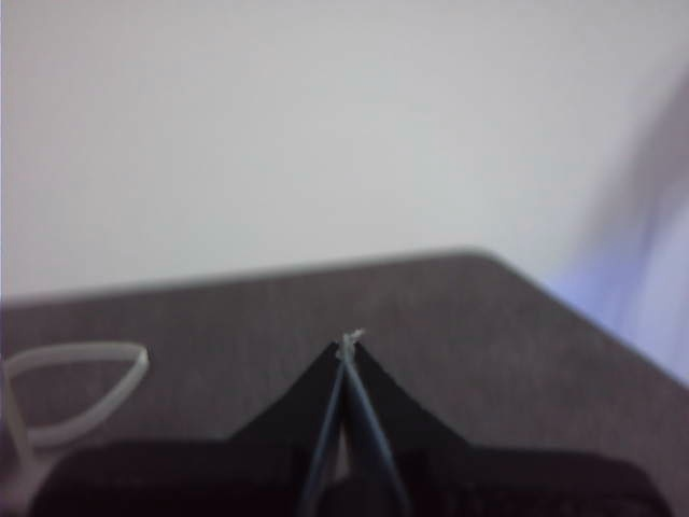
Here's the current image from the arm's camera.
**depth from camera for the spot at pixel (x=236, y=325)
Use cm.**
About 62.5 cm.

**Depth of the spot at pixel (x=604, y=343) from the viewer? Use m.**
About 0.554 m.

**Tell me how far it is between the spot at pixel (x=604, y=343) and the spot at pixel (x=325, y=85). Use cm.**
About 48.6 cm.

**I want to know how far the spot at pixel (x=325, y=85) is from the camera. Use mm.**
About 683 mm.

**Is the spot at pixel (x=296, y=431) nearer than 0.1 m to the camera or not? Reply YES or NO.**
YES.

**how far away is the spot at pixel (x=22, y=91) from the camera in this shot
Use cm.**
About 61.5 cm.

